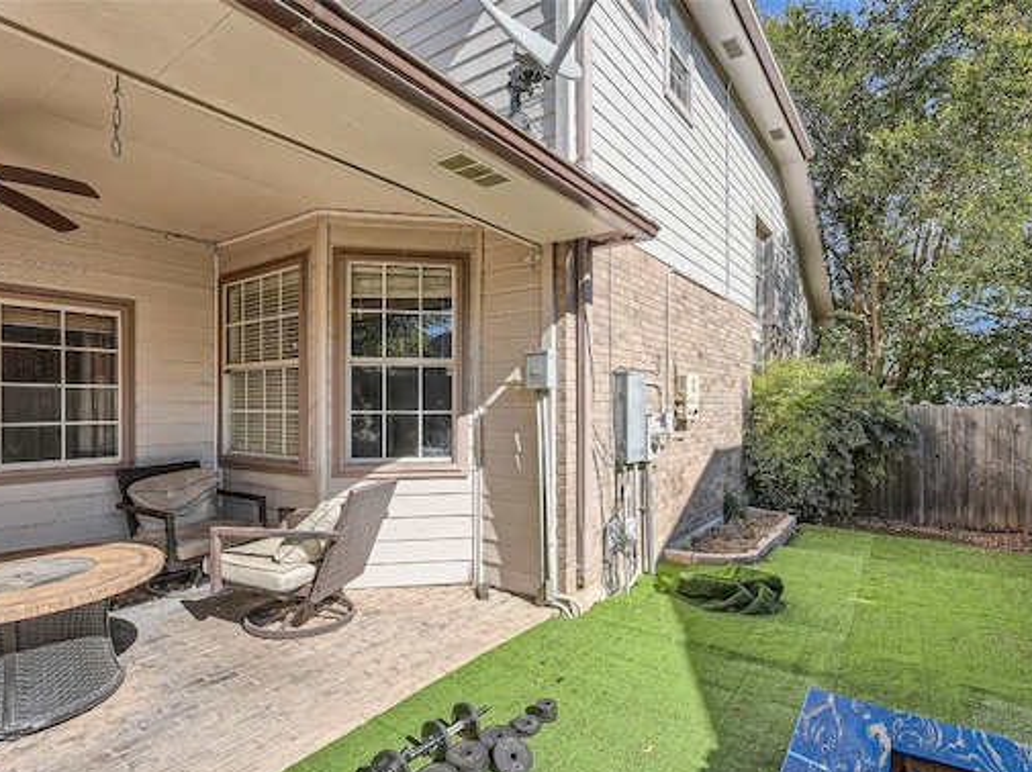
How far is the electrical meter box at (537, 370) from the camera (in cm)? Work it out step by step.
Edges: (539, 350), (539, 391)
Real span ≈ 32.5 cm
Span in the image = 391 - 350 = 41 px
Focal length ≈ 590 px
Depth = focal length × real span / span in the image = 590 × 32.5 / 41 = 467.7 cm
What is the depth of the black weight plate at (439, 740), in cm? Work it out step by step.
Edges: (437, 717), (437, 759)
Real span ≈ 20.0 cm
Span in the image = 759 - 717 = 42 px
Depth = focal length × real span / span in the image = 590 × 20.0 / 42 = 281.0 cm
